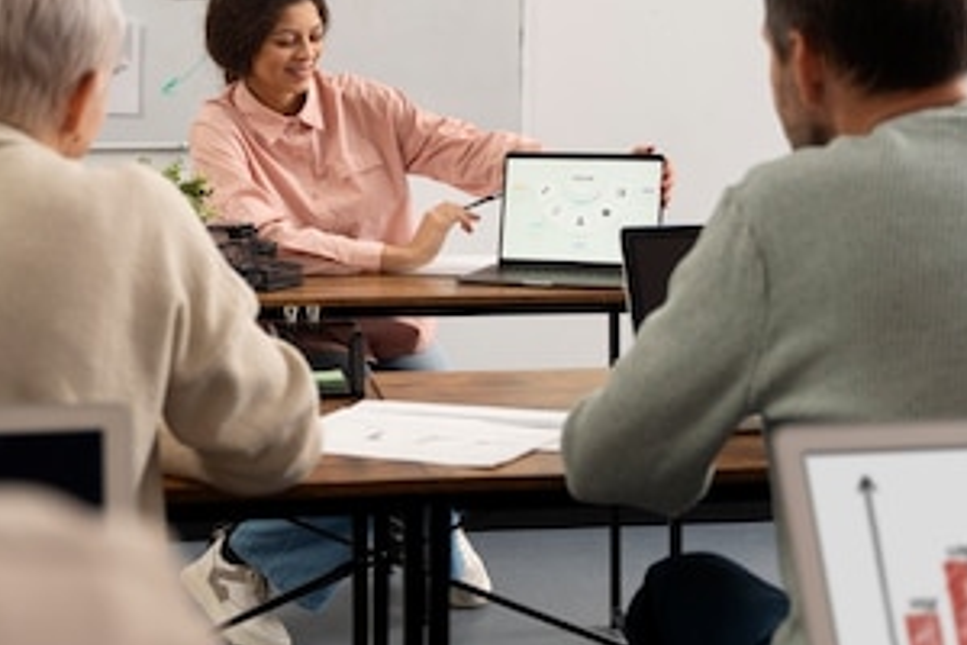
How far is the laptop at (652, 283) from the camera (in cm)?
344.1
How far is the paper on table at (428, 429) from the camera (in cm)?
269.9
